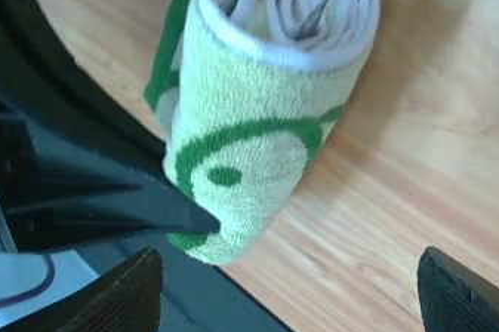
In order to align with the towel located at (248, 98), should the arm translate left or right?
left

How far does the hand need to go straight ahead to be even with the towel located at (248, 98)?
49mm

